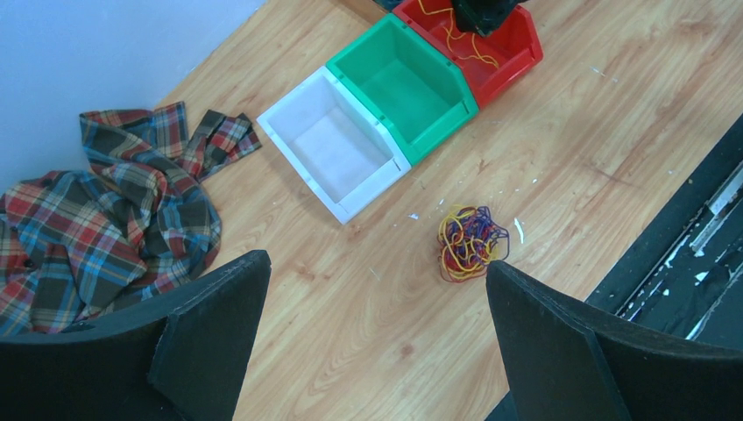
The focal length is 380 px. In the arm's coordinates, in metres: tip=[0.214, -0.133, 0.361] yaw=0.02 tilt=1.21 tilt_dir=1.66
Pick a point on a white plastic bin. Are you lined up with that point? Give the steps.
White plastic bin: at (336, 144)
Where the gripper would land if lowered straight down: (433, 319)
Error right in the picture ≈ -0.135 m
Error up in the picture ≈ 0.253 m
Picture right, in the arm's axes = (cos(yaw), sin(yaw)) = (cos(0.02), sin(0.02)) = (1.000, 0.020)
Picture up, in the arm's axes = (-sin(yaw), cos(yaw)) = (-0.020, 1.000)
Move = error right × picture right + error up × picture up = -0.135 × (1.000, 0.020) + 0.253 × (-0.020, 1.000) = (-0.140, 0.250) m
Goal = tip + move = (0.214, -0.133) + (-0.140, 0.250) = (0.074, 0.117) m
Distance to move = √((-0.140)² + 0.250²) = 0.287 m
Lined up (within 0.02 m)? 0.287 ≥ 0.02, so no
